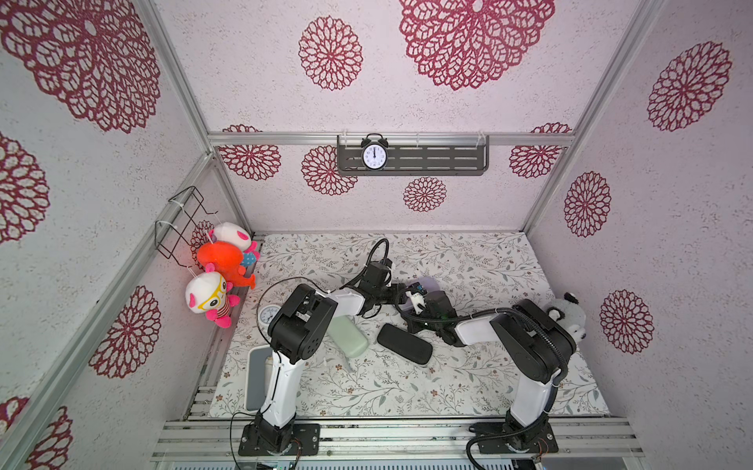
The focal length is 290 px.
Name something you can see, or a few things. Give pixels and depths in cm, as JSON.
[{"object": "mint green zippered umbrella case", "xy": [351, 340], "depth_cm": 91.0}, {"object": "orange plush toy", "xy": [218, 256], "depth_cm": 91.6}, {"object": "striped plush doll with glasses", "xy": [206, 292], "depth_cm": 81.3}, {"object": "white pink plush doll", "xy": [227, 232], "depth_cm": 96.1}, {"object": "black alarm clock", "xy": [375, 156], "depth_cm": 92.0}]
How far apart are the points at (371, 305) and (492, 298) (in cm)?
48.3
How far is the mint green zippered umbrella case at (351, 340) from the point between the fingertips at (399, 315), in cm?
18.4
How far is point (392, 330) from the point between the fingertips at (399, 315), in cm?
7.4
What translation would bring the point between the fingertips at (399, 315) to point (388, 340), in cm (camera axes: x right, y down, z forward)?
-4.2, 6.4, -7.3
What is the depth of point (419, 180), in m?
1.104
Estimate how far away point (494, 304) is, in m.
1.023
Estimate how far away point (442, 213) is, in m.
1.230
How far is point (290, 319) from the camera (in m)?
0.575
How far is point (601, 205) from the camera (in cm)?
87.7
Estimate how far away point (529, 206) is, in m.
1.190
